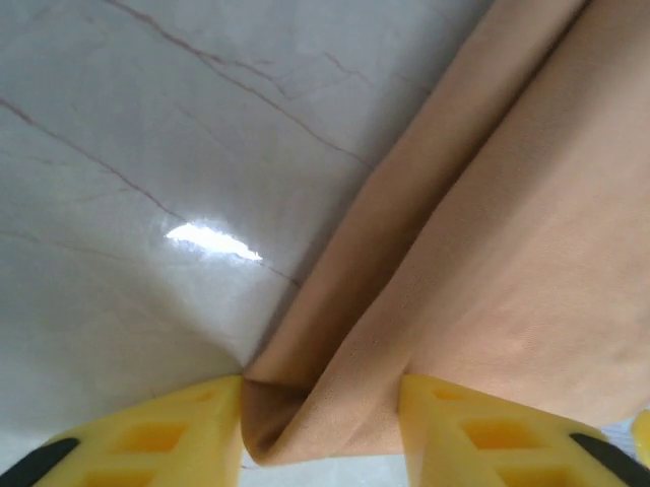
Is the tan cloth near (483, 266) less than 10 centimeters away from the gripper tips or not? Yep.
